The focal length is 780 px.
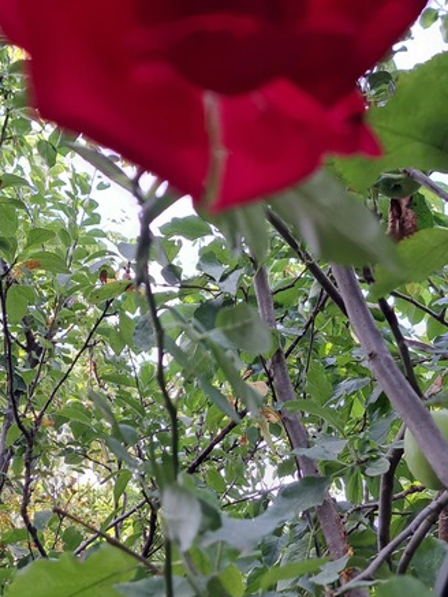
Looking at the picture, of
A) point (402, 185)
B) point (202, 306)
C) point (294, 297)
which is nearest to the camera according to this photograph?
point (402, 185)

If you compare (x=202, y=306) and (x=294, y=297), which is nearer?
(x=202, y=306)

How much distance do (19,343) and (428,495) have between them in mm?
1250

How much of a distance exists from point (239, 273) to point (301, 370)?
0.50m

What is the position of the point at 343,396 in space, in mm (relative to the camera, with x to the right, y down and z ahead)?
(232, 188, 1566)

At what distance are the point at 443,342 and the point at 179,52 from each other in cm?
112

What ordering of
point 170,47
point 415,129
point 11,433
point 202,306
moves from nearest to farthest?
point 170,47 → point 415,129 → point 202,306 → point 11,433

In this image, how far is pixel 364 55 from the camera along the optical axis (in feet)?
0.73

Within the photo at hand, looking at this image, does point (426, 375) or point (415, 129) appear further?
point (426, 375)

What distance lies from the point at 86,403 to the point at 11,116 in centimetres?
104

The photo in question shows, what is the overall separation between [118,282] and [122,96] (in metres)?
1.25

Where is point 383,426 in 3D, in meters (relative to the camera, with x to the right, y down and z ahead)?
(0.22, 0.17, 1.11)

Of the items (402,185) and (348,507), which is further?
(348,507)

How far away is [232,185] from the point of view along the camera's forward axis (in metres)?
0.22

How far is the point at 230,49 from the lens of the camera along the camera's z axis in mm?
203

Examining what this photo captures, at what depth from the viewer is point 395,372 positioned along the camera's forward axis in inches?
23.1

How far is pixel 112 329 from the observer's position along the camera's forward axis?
2.16m

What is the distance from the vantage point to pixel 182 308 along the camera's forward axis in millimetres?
1363

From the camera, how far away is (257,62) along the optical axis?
0.68 feet

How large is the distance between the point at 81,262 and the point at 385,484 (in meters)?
1.62

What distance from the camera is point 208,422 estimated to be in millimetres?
1655

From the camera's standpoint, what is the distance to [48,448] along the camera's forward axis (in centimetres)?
205

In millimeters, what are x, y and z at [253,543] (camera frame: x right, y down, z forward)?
(15, 123, 417)
